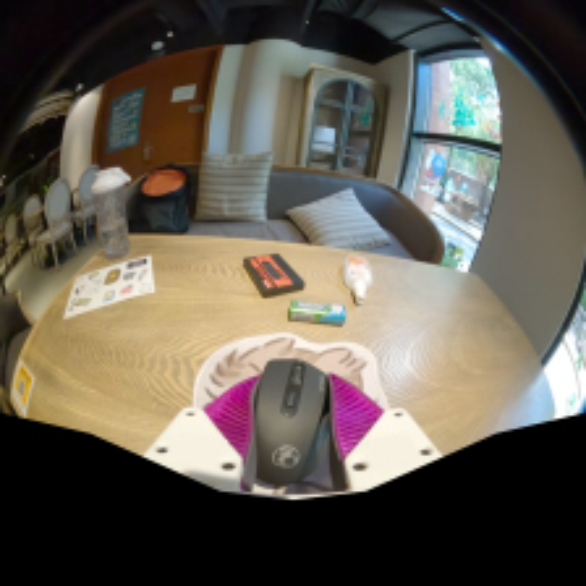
Please tell me the depth of the spot at pixel (304, 134) as seen from the camera. Answer in centimeters. A rough figure will do. -> 185 cm.
Along the viewing direction, how far away is the spot at pixel (317, 414)? Answer in centimeters. A rough figure will do. -> 11 cm.
Which is at less depth: the spot at pixel (440, 443) or the spot at pixel (142, 241)? -> The spot at pixel (440, 443).
Does the gap between the lens and the spot at pixel (383, 396) exceed 10 cm? -> Yes.
Which is more close to camera, the spot at pixel (354, 145) or the spot at pixel (194, 215)? -> The spot at pixel (194, 215).
